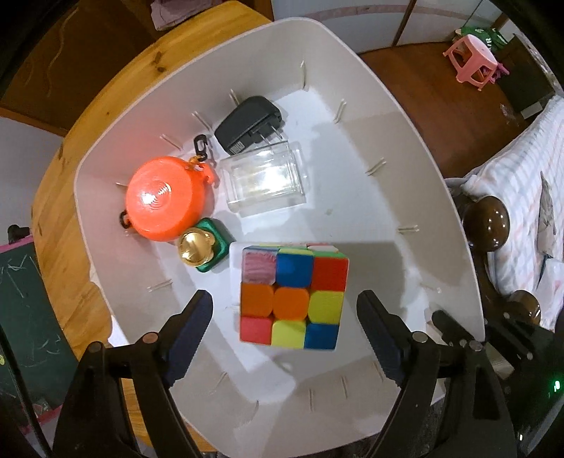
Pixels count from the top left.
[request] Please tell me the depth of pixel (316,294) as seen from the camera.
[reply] 4.2 inches
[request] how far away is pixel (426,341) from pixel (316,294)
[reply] 2.3 inches
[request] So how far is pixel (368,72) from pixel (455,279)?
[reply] 6.0 inches
